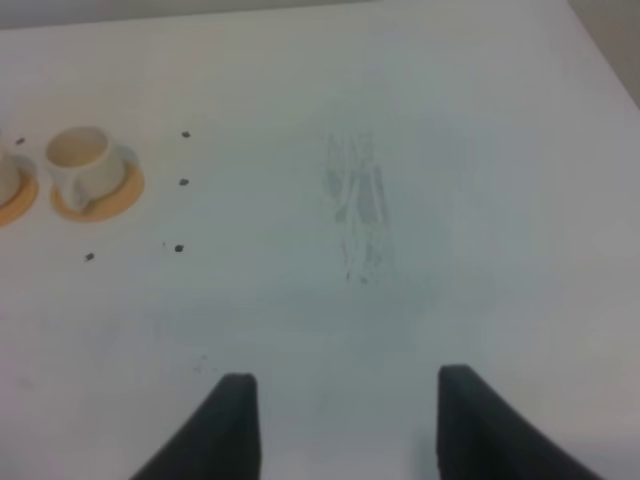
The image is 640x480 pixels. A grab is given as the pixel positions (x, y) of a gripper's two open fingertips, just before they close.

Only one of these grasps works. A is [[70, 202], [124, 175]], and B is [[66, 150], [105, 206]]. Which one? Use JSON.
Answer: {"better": "B", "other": "too_narrow"}

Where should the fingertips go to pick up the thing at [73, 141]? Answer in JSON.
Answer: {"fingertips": [[43, 194], [136, 160]]}

